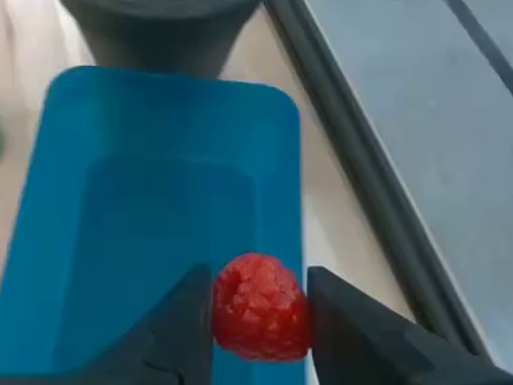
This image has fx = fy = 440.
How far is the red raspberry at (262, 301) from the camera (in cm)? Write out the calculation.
Real size ≈ 2.4 cm
Edge pixels: (262, 254), (262, 360)
Apparent size = 360 - 254 = 106 px
Distance = focal length · real size / apparent size = 440 · 2.4 / 106 = 10.0 cm
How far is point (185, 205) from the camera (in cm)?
27.3
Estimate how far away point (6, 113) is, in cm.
28.4
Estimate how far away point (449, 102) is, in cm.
145.2
